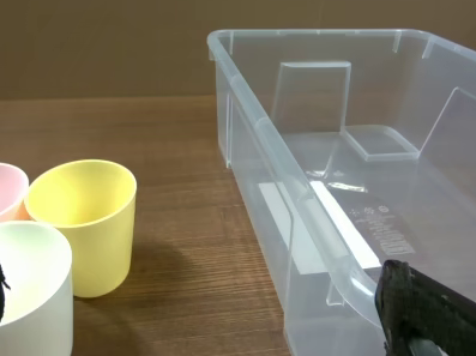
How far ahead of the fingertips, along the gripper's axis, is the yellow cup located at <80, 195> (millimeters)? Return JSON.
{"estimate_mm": 191}

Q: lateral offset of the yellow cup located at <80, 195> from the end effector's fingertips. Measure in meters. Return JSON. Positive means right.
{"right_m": -0.090}

